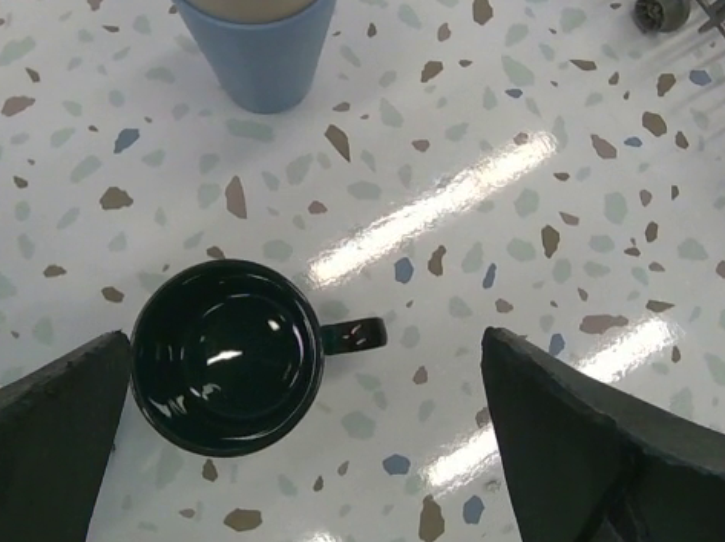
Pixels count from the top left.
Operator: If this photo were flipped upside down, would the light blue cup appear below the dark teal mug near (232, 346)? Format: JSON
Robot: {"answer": "yes"}
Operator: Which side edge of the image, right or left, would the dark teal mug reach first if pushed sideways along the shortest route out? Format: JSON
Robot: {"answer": "left"}
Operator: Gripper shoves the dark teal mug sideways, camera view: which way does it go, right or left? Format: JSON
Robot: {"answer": "left"}
